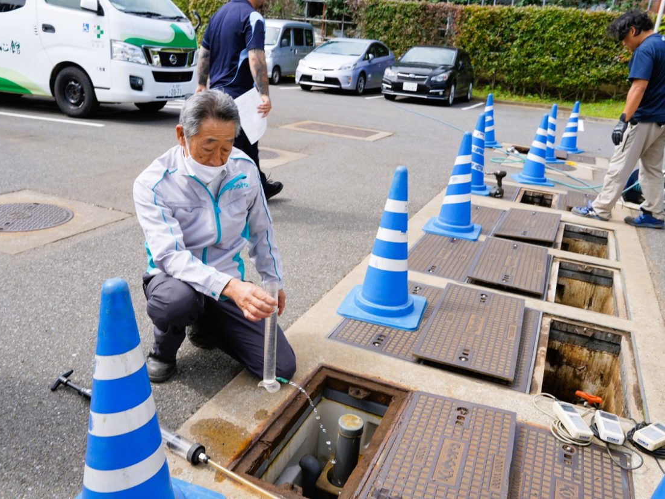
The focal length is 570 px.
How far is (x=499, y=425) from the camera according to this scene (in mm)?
2454

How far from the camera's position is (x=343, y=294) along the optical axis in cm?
371

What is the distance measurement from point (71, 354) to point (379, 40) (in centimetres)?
1946

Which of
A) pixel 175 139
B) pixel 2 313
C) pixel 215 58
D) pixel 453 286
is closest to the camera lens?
pixel 2 313

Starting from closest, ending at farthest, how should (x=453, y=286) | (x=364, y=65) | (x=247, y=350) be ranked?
(x=247, y=350) < (x=453, y=286) < (x=364, y=65)

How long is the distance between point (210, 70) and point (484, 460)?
402 centimetres

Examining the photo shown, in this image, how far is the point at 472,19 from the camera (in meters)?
18.6

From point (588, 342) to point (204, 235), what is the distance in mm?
2341

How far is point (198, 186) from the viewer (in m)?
2.57

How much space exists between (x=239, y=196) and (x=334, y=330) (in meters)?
0.99

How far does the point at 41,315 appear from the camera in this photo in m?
3.19

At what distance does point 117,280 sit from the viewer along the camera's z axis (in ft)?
5.06

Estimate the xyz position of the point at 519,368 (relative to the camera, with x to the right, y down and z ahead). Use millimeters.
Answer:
(963, 615, 2973)

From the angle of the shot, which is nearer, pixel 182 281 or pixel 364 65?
pixel 182 281

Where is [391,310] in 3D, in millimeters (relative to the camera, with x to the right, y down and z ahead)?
(346, 361, 3378)

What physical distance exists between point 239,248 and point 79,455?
3.72ft

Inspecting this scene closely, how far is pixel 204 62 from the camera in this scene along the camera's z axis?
4.95m

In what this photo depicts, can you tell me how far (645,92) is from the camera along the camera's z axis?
17.5 feet

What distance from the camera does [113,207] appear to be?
5063 mm

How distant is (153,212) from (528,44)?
59.0 ft

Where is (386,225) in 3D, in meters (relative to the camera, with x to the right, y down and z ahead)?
(0.32, -0.14, 3.42)

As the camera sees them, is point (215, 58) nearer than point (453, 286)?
No

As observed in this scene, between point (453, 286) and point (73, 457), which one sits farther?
point (453, 286)
